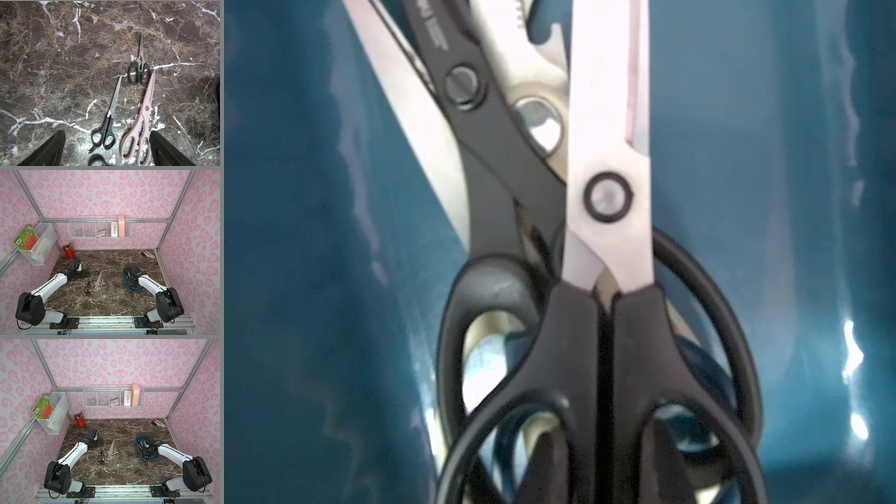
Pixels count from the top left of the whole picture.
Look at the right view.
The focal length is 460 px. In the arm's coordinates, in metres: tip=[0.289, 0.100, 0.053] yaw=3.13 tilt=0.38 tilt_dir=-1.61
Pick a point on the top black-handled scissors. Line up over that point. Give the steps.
Top black-handled scissors: pixel (607, 86)
Spot straight below the gripper: (589, 459)
Offset right in the picture ≈ 0.003 m
Offset up in the picture ≈ 0.071 m
Picture right, in the arm's axes = (cos(yaw), sin(yaw)) = (cos(3.13), sin(3.13)) = (-1.000, 0.012)
Picture up, in the arm's axes = (-sin(yaw), cos(yaw)) = (-0.012, -1.000)
Move = offset right * picture right + offset up * picture up = 0.003 * (-1.000, 0.012) + 0.071 * (-0.012, -1.000) = (-0.004, -0.071) m
Goal = tip + move = (0.289, 0.100) + (-0.004, -0.071) = (0.285, 0.029) m
Length of the move = sqrt((-0.004)^2 + (-0.071)^2) = 0.071 m
Lined up before moving (within 0.02 m)? 0.071 >= 0.02, so no
